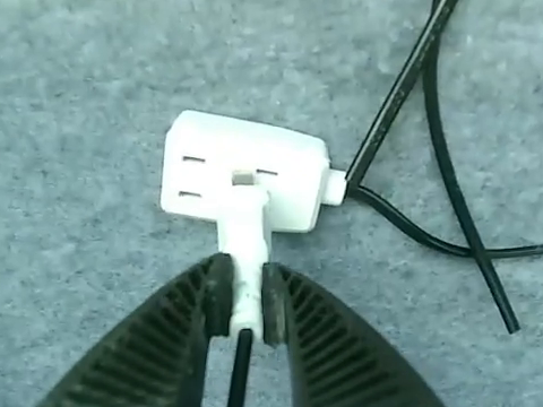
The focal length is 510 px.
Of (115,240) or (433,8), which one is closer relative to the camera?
(433,8)

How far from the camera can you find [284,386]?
0.679 ft

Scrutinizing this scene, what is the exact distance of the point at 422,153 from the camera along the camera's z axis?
16.3 centimetres

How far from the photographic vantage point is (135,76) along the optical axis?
0.523 feet

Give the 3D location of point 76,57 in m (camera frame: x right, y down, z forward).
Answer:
(-0.060, -0.045, 0.158)

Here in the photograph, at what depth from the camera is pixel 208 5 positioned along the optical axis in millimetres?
149

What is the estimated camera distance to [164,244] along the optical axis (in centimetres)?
18.4

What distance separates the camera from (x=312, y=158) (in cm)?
15.2

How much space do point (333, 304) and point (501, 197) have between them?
3.43 inches

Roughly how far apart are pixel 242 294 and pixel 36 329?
0.117 meters

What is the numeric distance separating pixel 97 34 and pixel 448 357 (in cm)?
16.9

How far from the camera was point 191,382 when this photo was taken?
93 mm

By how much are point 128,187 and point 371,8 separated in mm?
98

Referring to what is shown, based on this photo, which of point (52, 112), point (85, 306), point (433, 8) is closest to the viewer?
point (433, 8)

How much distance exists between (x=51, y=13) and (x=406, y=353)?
0.170 metres

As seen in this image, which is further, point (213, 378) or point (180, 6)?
point (213, 378)

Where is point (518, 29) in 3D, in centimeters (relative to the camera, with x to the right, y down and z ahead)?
(7.2, -5.0, 14.5)

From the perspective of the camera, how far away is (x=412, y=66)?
144mm

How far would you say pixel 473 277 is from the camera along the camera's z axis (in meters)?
0.181

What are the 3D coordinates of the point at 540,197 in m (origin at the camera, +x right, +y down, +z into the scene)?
(0.088, -0.002, 0.166)

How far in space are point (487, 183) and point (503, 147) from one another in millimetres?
13

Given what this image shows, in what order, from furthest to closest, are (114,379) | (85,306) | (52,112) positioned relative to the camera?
(85,306)
(52,112)
(114,379)

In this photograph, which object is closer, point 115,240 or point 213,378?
point 115,240
